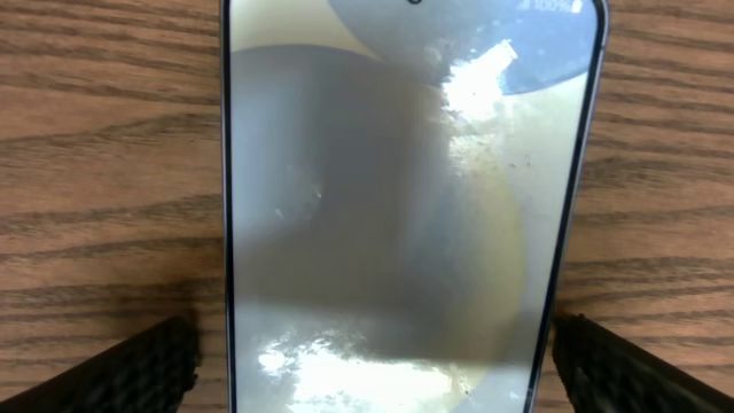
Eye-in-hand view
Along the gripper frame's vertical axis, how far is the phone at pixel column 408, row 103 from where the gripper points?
up: 2.2 in
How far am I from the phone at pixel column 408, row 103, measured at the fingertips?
2.3 in
